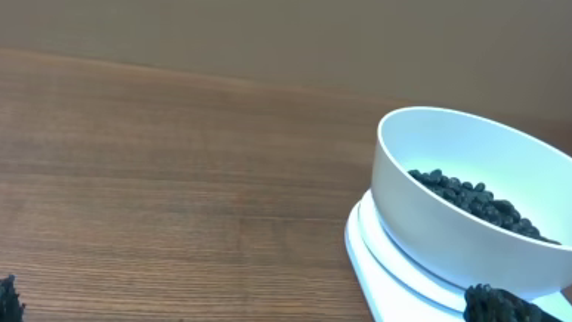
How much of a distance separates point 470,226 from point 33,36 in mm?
517

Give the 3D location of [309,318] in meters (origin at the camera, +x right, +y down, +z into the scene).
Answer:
(0.015, 0.102, 0.318)

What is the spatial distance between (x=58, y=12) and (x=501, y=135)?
484mm

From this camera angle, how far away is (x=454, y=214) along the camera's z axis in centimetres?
27.5

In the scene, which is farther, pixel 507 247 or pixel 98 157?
pixel 98 157

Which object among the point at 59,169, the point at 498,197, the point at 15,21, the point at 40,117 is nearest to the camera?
the point at 59,169

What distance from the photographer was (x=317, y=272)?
35.5 centimetres

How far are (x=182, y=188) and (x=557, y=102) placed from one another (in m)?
0.599

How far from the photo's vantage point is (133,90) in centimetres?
52.3

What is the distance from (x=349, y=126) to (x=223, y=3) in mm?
209

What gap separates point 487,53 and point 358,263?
1.449 feet

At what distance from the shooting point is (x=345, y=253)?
14.95 inches

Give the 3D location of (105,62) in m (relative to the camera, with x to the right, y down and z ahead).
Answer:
(-0.221, -0.120, 0.569)

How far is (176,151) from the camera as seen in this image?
44.4 centimetres

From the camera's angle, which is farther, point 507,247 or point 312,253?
point 312,253

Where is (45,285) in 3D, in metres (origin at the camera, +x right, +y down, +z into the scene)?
(-0.148, 0.077, 0.287)

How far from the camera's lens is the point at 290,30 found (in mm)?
594

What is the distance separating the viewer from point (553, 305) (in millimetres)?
349

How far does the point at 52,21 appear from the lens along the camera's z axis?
0.537 m

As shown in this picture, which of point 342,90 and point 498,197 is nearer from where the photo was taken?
point 498,197

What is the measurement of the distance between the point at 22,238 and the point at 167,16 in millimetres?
335

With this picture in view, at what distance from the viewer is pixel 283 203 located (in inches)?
16.39

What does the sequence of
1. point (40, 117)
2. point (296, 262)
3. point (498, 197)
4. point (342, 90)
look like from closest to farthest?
point (296, 262) → point (498, 197) → point (40, 117) → point (342, 90)
